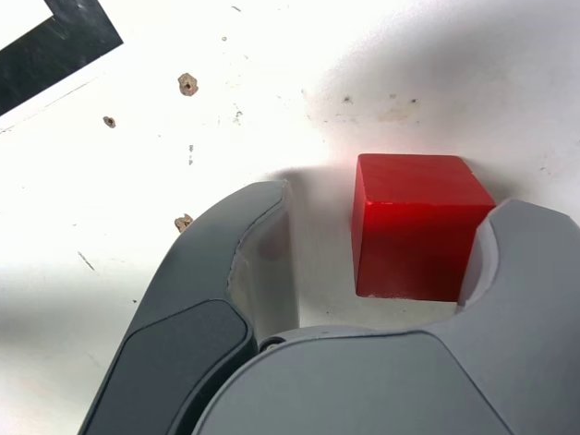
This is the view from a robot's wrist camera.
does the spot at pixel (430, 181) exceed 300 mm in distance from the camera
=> No
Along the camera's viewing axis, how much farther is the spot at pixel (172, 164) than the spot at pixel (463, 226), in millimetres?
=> Around 44 mm
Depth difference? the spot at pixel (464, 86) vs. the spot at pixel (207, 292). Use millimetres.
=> Around 50 mm
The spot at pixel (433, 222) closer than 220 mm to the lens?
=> Yes
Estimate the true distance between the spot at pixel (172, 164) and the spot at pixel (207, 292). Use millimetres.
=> Around 91 mm
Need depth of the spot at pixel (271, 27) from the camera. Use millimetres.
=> Around 123 mm
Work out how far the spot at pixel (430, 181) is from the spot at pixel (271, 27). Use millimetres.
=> Around 76 mm
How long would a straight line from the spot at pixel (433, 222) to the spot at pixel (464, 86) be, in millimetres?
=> Around 54 mm
